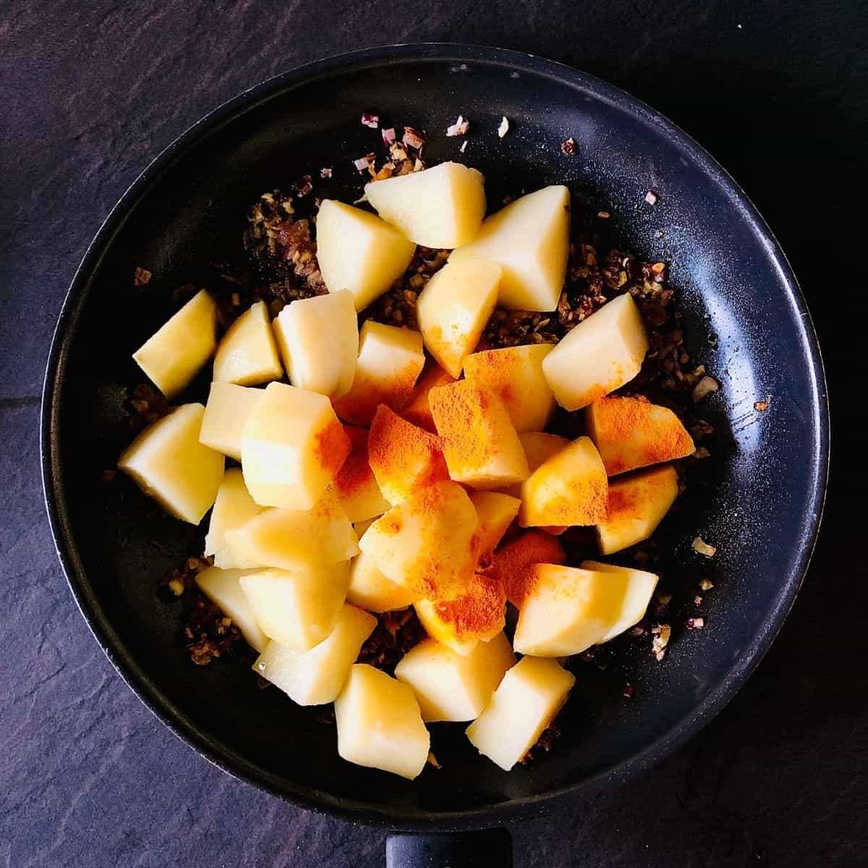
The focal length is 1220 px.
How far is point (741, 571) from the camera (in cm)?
44.6
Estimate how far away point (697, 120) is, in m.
0.467
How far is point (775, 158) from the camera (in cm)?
46.6
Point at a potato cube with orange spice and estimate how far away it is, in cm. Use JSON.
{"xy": [291, 447], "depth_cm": 40.1}
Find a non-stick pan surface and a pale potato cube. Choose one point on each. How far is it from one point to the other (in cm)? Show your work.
Non-stick pan surface: at (717, 330), depth ≈ 45.5 cm
Pale potato cube: at (294, 538), depth ≈ 41.6 cm
Difference across the image ≈ 17.1 cm
Depth difference = 45.5 - 41.6 = 3.9 cm
Straight-line distance = √(difference across the image² + depth difference²) = √(17.1² + 3.9²) = 17.5 cm
